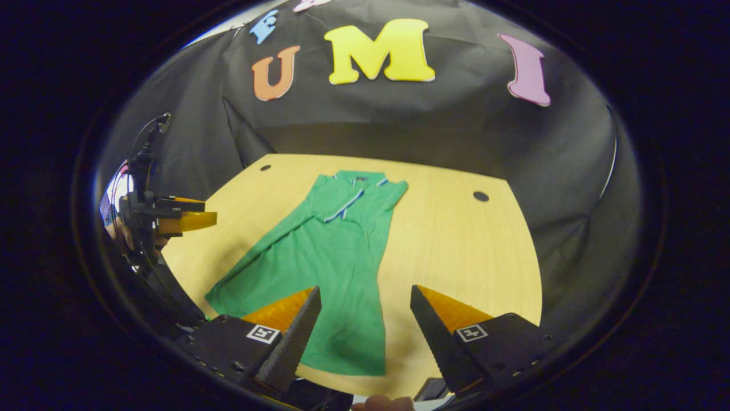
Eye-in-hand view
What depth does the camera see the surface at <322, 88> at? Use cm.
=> 50.5 centimetres
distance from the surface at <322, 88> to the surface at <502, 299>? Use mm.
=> 850 millimetres
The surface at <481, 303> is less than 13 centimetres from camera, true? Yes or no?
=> no
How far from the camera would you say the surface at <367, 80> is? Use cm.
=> 44.5 centimetres
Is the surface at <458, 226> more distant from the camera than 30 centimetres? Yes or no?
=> yes
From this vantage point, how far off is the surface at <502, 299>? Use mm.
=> 230 millimetres
